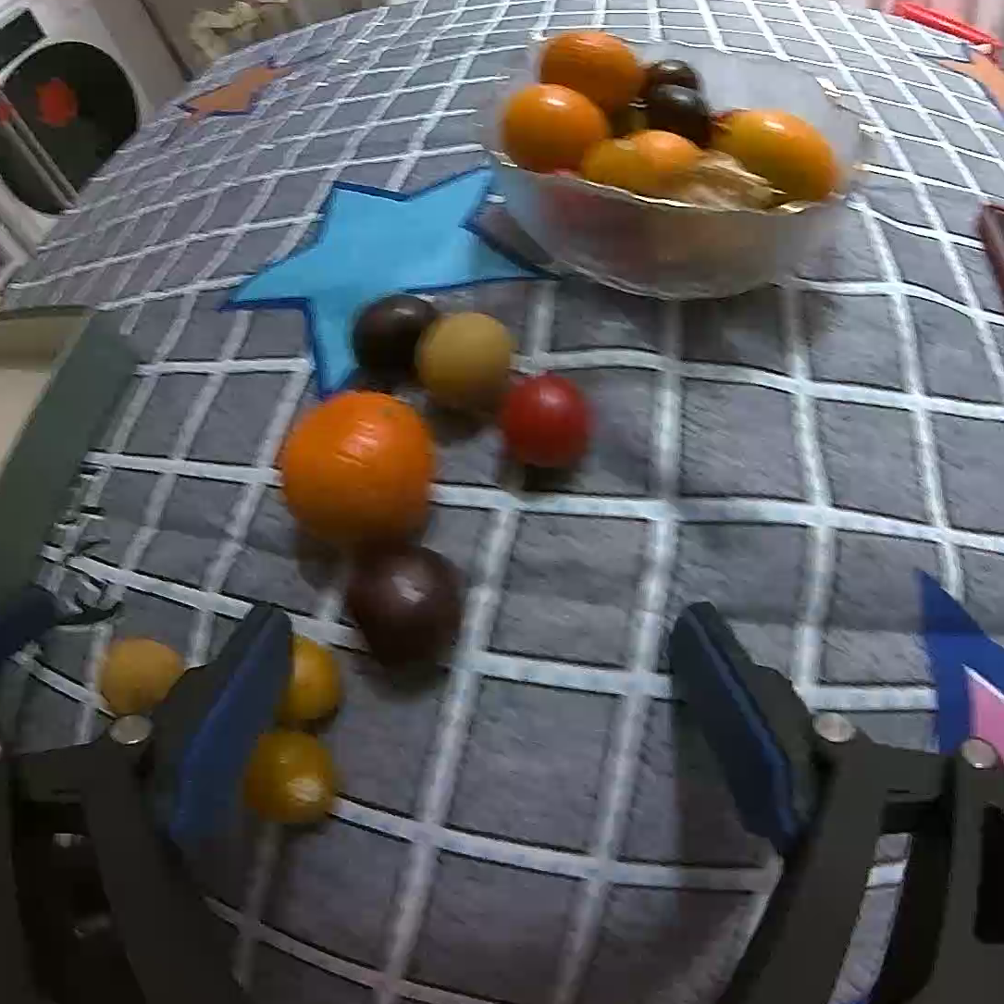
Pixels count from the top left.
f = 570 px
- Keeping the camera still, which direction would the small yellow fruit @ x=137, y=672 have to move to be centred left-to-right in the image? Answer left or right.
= right
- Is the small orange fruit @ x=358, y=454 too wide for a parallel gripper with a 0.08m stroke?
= nope
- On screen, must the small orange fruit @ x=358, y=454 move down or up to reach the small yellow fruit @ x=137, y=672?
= down
